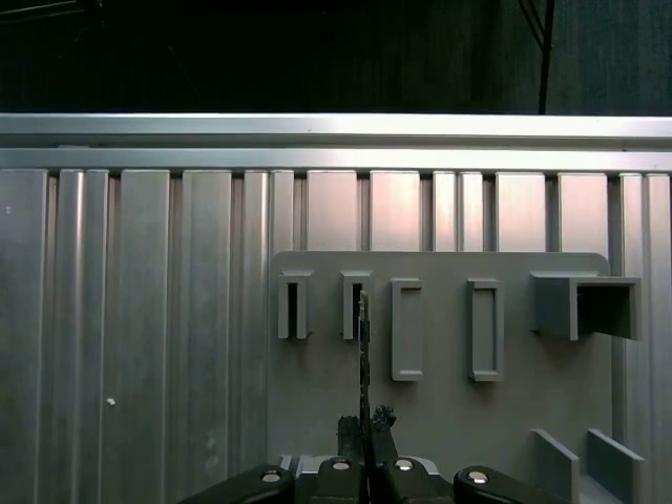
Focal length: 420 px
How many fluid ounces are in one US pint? 16 fluid ounces
Which one's nearer, pixel (82, 75) or pixel (133, 252)? Answer in JSON. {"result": "pixel (133, 252)"}
Determine the distance from the grey plate near (441, 421) to pixel (651, 44). [inches] Answer in JSON. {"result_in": 52.7}
What's the distance from my viewpoint to pixel (300, 216) (inches)? Answer in JSON. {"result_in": 10.3}
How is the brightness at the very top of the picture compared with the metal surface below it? Much darker
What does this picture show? A gripper holds a thin, dark, upright object in front of a grey panel with several rectangular holders, mounted on a ribbed metal surface.
